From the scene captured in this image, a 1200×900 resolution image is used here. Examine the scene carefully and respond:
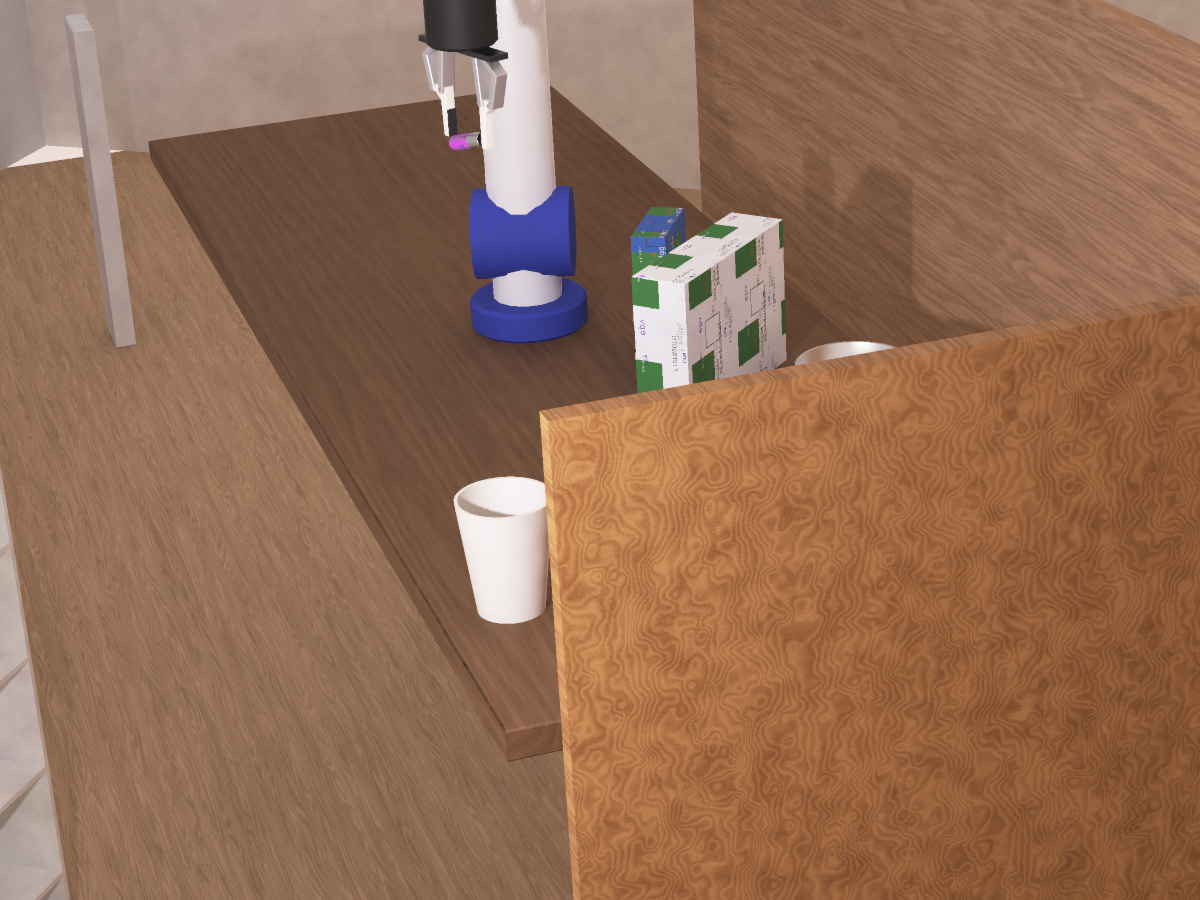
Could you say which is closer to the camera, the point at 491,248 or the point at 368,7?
the point at 491,248

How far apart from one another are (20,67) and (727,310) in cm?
441.2

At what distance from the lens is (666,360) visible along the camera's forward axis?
268.1 cm

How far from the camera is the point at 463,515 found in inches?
90.42

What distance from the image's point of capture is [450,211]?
339.0 cm

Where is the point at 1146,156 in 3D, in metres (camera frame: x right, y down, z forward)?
(0.556, -0.299, 2.687)

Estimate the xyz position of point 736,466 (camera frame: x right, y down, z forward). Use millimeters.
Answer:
(96, 12, 1866)

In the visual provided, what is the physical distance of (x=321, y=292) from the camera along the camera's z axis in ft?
10.302

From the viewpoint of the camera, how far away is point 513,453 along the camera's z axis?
2676mm

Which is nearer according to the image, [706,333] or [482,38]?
[482,38]

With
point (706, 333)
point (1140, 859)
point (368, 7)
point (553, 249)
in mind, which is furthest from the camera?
point (368, 7)

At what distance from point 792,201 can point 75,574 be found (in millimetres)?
1550

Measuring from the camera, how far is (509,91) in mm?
2870

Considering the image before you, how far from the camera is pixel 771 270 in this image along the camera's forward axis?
279.6 cm

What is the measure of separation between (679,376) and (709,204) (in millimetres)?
1393

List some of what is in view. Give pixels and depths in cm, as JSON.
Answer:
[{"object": "box", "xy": [712, 306], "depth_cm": 269.4}, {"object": "battery", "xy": [465, 141], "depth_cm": 247.1}]

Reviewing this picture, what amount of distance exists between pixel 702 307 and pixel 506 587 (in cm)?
48.4

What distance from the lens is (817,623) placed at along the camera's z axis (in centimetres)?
193.7
